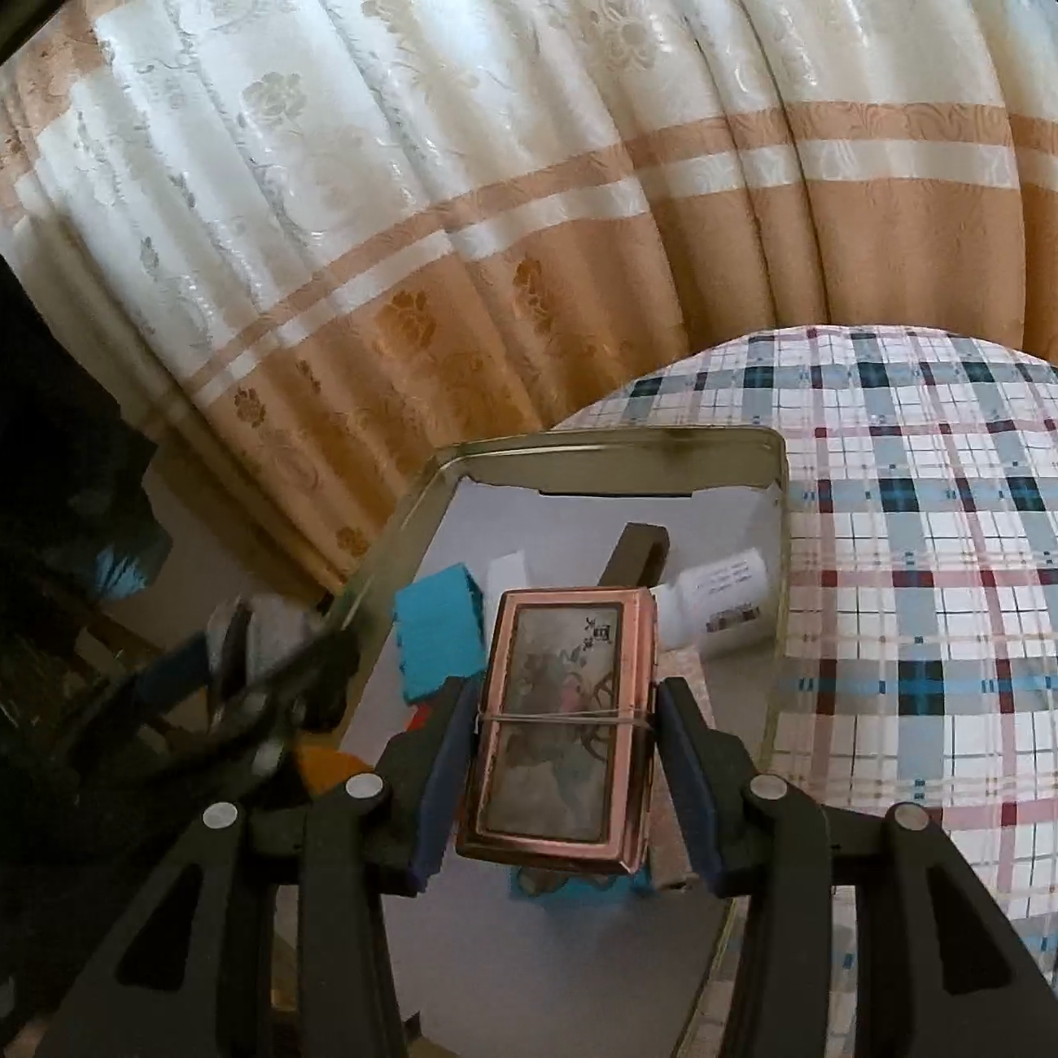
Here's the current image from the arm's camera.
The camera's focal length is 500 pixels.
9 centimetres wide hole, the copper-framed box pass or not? Yes.
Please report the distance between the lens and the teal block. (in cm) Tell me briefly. 21.3 centimetres or so.
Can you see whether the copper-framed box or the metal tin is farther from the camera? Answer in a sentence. The metal tin is deeper.
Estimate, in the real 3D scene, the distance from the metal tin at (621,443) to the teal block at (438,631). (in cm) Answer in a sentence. I'd say 13.0 centimetres.
